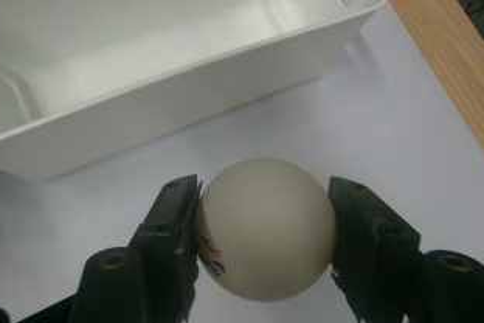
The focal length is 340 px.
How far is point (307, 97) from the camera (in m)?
0.297
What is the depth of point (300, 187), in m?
0.090
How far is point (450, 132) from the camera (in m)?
0.308
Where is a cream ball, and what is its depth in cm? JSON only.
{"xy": [266, 229], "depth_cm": 8.3}
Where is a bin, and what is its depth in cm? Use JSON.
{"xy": [134, 70], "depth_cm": 28.1}
